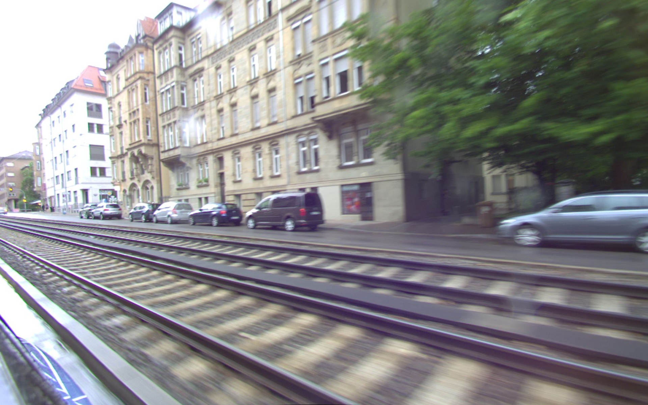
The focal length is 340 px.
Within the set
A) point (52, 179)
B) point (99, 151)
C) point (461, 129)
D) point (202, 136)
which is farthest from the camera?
point (52, 179)

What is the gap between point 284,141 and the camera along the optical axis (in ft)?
74.7

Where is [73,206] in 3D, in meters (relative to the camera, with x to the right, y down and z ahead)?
(-41.95, 0.91, 57.45)

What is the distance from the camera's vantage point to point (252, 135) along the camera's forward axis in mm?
25000

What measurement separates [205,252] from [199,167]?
2186 centimetres

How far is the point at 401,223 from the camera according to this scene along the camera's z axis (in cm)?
1702

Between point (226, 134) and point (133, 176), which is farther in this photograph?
point (133, 176)

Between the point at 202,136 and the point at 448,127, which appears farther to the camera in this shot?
the point at 202,136

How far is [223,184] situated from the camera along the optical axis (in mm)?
28489

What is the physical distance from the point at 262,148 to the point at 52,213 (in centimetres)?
6526

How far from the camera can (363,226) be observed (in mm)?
16878

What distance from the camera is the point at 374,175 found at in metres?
18.1

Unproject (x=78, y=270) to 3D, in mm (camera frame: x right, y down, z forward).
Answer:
(-5922, 1662, 8300)

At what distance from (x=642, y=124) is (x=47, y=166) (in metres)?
90.9

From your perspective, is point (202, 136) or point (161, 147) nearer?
point (202, 136)

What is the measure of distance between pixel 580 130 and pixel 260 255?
8.79 m

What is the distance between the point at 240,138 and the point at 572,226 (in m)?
22.1

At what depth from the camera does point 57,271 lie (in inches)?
300

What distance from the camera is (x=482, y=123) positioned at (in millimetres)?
9956

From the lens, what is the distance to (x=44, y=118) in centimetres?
7353

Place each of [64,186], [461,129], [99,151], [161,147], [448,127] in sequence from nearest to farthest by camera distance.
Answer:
1. [461,129]
2. [448,127]
3. [161,147]
4. [99,151]
5. [64,186]

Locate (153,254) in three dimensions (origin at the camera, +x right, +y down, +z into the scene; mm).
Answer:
(-4602, 1440, 9347)

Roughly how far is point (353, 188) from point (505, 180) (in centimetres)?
2026
